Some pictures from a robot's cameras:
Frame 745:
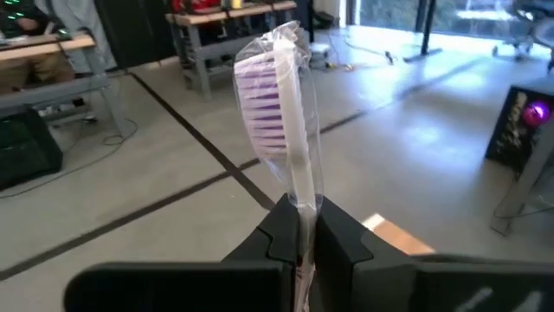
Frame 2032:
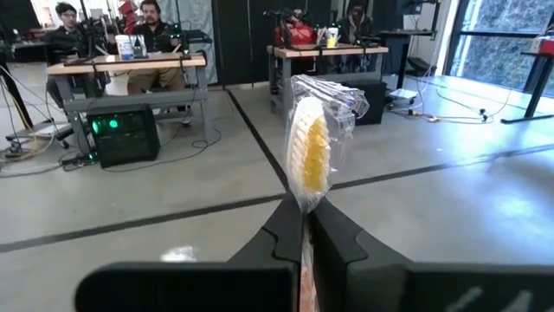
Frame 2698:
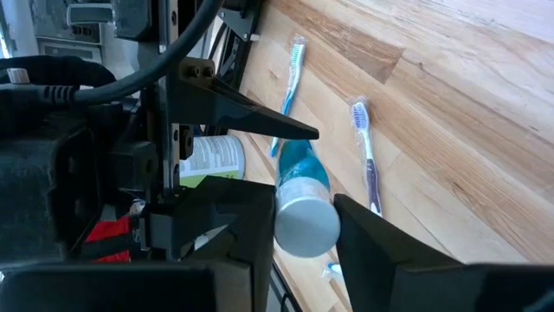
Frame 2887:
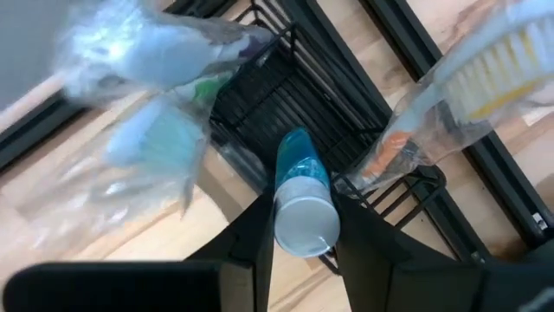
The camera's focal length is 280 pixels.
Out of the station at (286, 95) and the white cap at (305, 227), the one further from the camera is the station.
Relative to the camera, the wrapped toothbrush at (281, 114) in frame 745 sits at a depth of 8 cm.
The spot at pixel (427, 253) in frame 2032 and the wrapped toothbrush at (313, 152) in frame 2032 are 175 cm apart.
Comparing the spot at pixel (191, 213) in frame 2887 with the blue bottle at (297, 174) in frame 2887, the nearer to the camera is the blue bottle at (297, 174) in frame 2887.
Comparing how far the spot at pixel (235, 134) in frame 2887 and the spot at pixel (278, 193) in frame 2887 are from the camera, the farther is the spot at pixel (235, 134) in frame 2887.
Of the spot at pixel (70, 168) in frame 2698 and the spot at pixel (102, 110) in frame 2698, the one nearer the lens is the spot at pixel (70, 168) in frame 2698.
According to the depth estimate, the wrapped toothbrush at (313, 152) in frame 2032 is 9 cm from the camera.
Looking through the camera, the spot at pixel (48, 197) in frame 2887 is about 25 cm away.
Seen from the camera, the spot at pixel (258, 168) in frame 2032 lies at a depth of 241 cm.
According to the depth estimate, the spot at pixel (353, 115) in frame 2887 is 23 cm from the camera.
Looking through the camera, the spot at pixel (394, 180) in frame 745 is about 172 cm away.
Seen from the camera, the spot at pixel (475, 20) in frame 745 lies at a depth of 358 cm.
